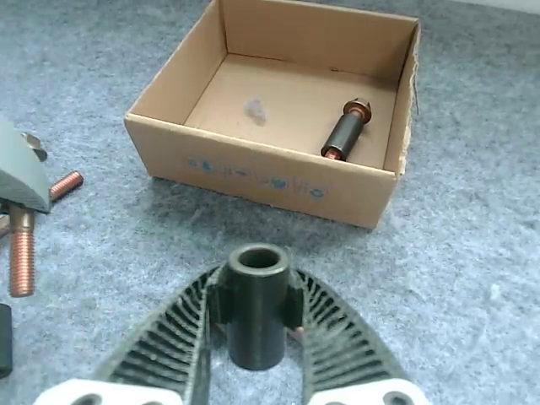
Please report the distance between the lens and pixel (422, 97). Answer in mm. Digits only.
300
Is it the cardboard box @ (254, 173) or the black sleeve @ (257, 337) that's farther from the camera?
cardboard box
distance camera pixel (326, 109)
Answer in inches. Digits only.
11.5
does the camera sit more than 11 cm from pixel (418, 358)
yes
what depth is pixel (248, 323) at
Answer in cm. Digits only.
10.9
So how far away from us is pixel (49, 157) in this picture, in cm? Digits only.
26.9
